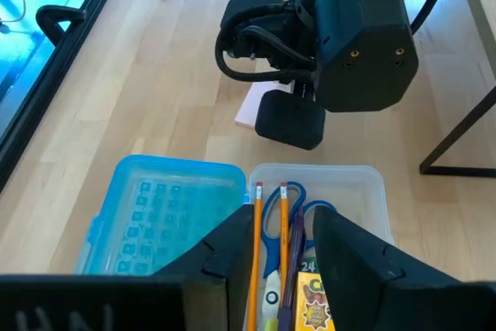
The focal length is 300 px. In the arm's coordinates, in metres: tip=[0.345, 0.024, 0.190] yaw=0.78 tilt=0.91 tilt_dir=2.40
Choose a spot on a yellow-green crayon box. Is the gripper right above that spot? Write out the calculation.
Yellow-green crayon box: pixel (315, 299)
Where the gripper would land: (283, 298)
Error right in the image ≈ 0.027 m
Error up in the image ≈ -0.003 m
Image right, in the arm's axes = (cos(yaw), sin(yaw)) = (cos(0.78), sin(0.78)) = (0.711, 0.703)
Image up, in the arm's axes = (-sin(yaw), cos(yaw)) = (-0.703, 0.711)
Move = error right × image right + error up × image up = 0.027 × (0.711, 0.703) + (-0.003) × (-0.703, 0.711) = (0.021, 0.017) m
New position = tip + move = (0.345, 0.024) + (0.021, 0.017) = (0.366, 0.041) m
Distance to move = √(0.021² + 0.017²) = 0.027 m
Lined up (within 0.02 m)? 0.027 ≥ 0.02, so no
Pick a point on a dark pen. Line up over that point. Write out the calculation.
Dark pen: pixel (297, 244)
Where the gripper would land: (283, 298)
Error right in the image ≈ 0.015 m
Error up in the image ≈ 0.050 m
Image right, in the arm's axes = (cos(yaw), sin(yaw)) = (cos(0.78), sin(0.78)) = (0.711, 0.703)
Image up, in the arm's axes = (-sin(yaw), cos(yaw)) = (-0.703, 0.711)
Move = error right × image right + error up × image up = 0.015 × (0.711, 0.703) + 0.050 × (-0.703, 0.711) = (-0.024, 0.046) m
New position = tip + move = (0.345, 0.024) + (-0.024, 0.046) = (0.321, 0.070) m
Distance to move = √((-0.024)² + 0.046²) = 0.052 m
Lined up already (within 0.02 m)? 0.052 ≥ 0.02, so no
